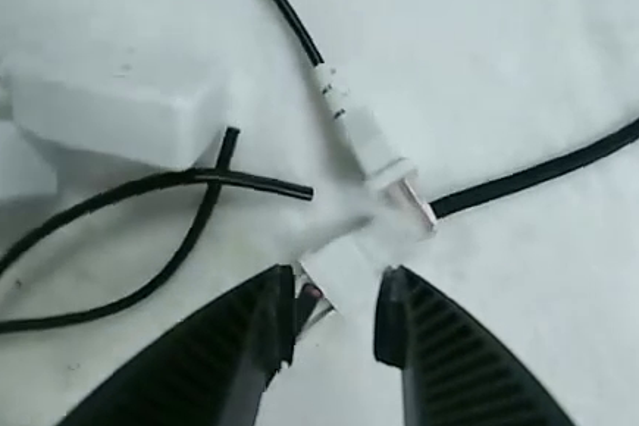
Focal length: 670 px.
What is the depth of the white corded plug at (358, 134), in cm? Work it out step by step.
Real size ≈ 5.3 cm
Edge pixels: (314, 77), (432, 229)
Size in pixels = √((432 − 314)² + (229 − 77)²) = 192 px
Depth = focal length × real size / size in pixels = 670 × 5.3 / 192 = 18.5 cm
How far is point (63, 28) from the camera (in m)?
0.191
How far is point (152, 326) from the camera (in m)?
0.199
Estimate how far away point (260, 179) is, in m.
0.181
